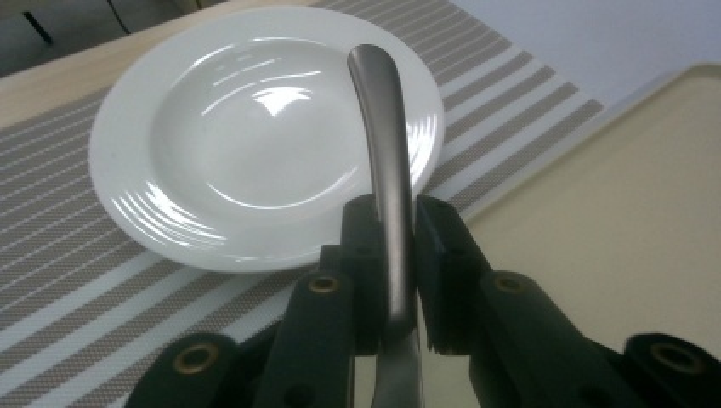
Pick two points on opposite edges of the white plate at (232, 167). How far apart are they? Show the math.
Actual size ≈ 20.8 cm
Edges: (123, 229), (401, 43)
Apparent size = √((401 - 123)² + (229 - 43)²) = 334 px
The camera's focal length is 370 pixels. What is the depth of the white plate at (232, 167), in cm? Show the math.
Distance from the camera = focal length × actual size / apparent size = 370 × 20.8 / 334 = 23.0 cm
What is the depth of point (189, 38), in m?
0.262
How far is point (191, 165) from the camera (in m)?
0.235
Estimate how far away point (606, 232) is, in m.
0.221
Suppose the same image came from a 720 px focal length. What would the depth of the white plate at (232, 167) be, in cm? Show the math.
Distance from the camera = focal length × actual size / apparent size = 720 × 20.8 / 334 = 44.8 cm
